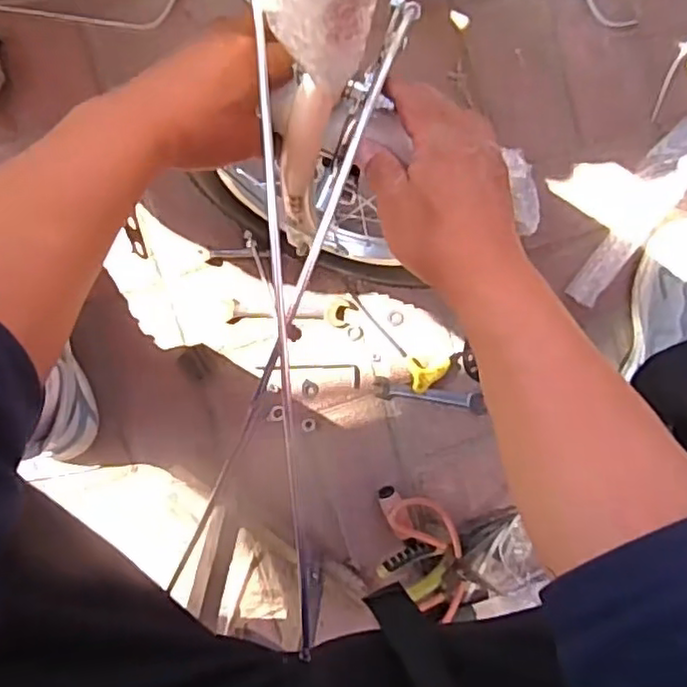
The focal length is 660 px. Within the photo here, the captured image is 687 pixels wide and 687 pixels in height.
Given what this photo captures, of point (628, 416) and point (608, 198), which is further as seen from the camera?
point (608, 198)

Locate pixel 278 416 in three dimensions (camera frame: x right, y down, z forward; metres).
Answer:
(-0.077, 0.083, 0.767)

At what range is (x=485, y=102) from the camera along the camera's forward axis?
0.779 metres

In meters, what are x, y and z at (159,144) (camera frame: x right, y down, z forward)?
(-0.103, -0.111, 0.358)

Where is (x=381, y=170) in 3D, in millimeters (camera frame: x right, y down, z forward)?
(23, -110, 418)

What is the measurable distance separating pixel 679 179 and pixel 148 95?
2.174 ft

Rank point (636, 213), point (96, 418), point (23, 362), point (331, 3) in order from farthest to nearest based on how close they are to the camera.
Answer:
point (636, 213) → point (96, 418) → point (331, 3) → point (23, 362)

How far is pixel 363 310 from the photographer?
2.555 ft

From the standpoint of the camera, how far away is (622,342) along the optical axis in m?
0.850

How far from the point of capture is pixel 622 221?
81.5cm

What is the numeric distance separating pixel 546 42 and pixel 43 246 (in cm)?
68.6

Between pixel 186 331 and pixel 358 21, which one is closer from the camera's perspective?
pixel 358 21

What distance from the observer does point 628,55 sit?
809 millimetres

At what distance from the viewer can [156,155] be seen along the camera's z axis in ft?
1.178

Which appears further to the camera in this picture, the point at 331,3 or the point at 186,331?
the point at 186,331

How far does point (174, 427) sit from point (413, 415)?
282 mm

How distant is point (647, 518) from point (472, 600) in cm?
55.5

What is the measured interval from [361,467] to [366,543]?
0.307 feet

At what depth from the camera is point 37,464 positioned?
72.3 cm

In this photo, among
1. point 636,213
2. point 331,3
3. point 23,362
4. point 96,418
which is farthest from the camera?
point 636,213

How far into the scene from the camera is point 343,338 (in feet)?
2.556

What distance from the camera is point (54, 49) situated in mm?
661

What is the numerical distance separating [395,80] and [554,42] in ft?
1.466
